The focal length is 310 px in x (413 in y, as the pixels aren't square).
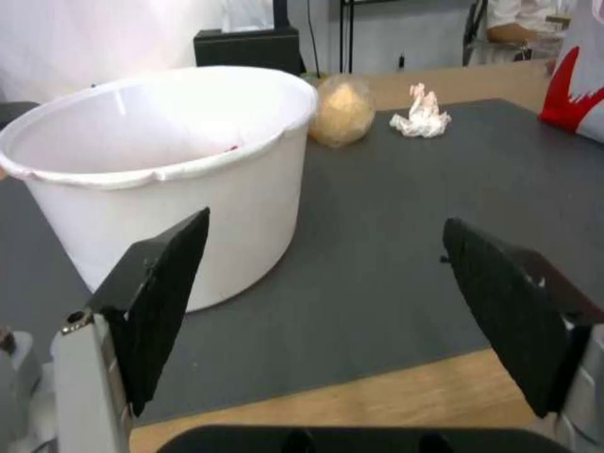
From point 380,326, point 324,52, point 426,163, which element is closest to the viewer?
point 380,326

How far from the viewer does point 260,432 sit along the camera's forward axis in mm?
52

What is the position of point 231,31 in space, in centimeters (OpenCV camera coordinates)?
(-13.6, -29.5, 61.0)

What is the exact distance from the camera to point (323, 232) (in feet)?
0.929

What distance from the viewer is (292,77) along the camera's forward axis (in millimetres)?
292

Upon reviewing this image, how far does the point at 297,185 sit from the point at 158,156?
0.179 meters

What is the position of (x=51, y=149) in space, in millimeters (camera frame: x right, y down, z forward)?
(-200, -48, 245)

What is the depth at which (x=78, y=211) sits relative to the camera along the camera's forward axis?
168 millimetres

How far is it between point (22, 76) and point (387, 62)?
10.607ft

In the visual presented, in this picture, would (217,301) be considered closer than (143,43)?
Yes

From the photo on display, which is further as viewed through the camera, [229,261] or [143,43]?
[143,43]

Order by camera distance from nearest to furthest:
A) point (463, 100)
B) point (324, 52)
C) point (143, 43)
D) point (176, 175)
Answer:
point (176, 175)
point (463, 100)
point (143, 43)
point (324, 52)

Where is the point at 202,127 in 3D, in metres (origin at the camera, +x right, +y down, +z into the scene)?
(-0.110, -0.086, 0.346)

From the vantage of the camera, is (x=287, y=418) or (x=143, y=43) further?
(x=143, y=43)

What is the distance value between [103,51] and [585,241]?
2.717 ft

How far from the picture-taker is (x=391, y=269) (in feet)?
0.803

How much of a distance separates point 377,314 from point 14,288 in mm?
282

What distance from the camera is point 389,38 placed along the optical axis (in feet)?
10.488

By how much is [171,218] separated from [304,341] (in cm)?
10.0

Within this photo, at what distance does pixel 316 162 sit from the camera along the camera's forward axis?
394mm

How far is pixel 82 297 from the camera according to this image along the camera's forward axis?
0.232m

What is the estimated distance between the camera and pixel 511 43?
169.9cm

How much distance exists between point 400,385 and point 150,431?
0.457ft
